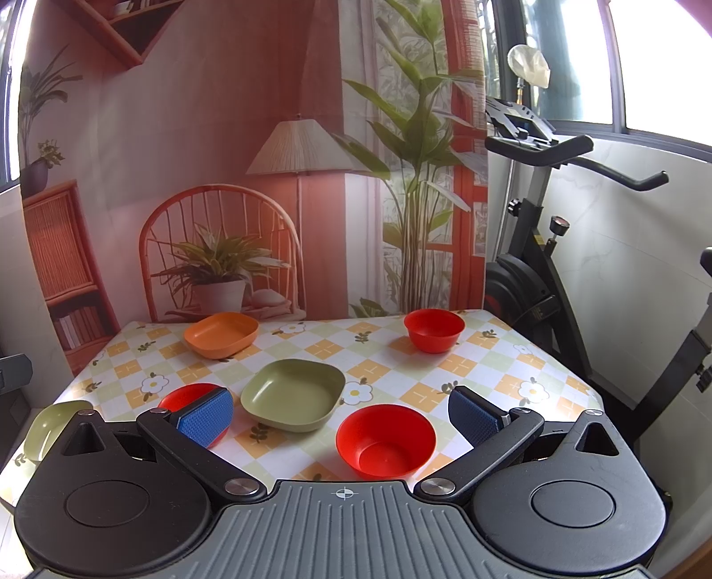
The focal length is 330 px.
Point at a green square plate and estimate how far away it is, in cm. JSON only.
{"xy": [294, 399], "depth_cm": 51.0}
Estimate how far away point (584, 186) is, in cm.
83.1
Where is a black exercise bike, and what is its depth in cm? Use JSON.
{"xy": [543, 250], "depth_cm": 77.7}
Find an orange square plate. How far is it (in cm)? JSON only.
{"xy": [221, 334], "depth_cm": 70.0}
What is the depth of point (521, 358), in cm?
57.4
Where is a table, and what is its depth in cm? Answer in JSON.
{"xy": [490, 379], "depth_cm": 53.1}
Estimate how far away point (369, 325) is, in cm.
73.0
